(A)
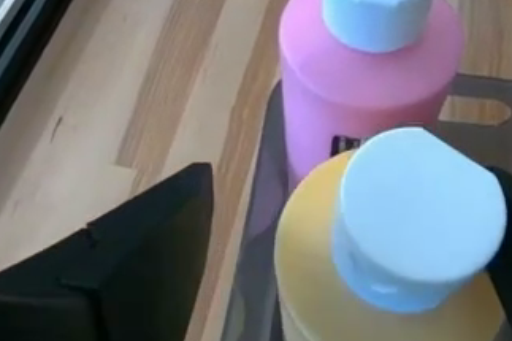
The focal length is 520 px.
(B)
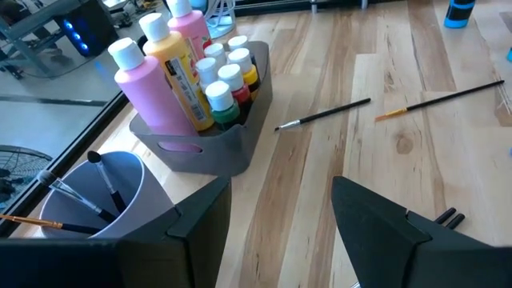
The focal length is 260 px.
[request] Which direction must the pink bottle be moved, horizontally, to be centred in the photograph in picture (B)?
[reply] Right.
